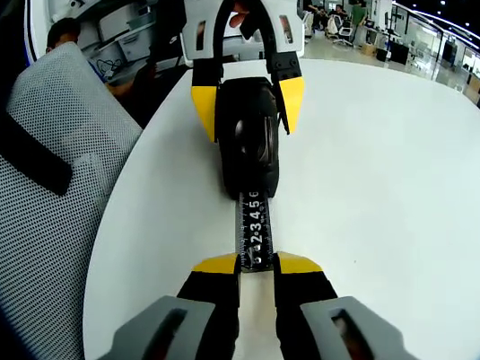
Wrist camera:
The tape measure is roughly 2.4 centimetres across.
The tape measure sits 13.5 centimetres from the camera.
